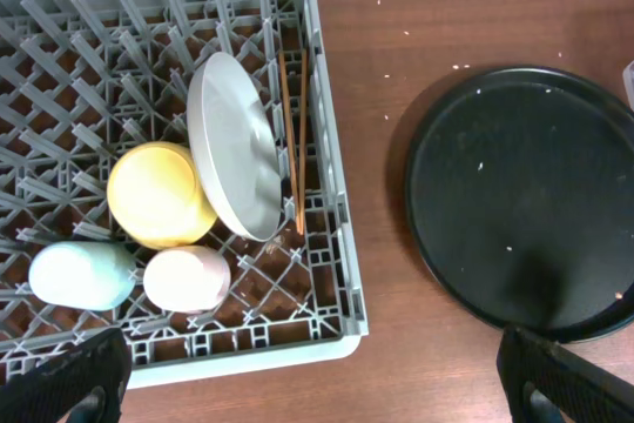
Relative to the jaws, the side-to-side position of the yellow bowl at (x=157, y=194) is 15.8 centimetres to the left.
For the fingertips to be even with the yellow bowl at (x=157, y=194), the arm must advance 27.6 centimetres.
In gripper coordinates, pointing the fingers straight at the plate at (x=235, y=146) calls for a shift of 8.5 centimetres to the left and 4.0 centimetres down.
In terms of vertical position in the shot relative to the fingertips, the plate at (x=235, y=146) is further up.
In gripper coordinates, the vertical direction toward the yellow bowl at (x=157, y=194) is down.
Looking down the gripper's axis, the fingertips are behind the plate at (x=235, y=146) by 31.3 centimetres.
